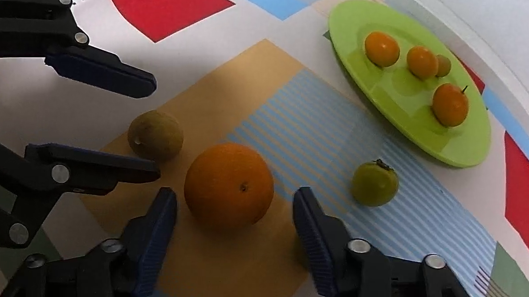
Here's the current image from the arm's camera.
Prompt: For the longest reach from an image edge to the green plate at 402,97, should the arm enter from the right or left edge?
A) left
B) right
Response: A

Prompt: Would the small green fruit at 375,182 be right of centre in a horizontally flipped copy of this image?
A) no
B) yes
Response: A

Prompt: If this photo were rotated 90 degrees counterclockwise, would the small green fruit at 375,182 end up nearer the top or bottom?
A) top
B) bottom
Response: A

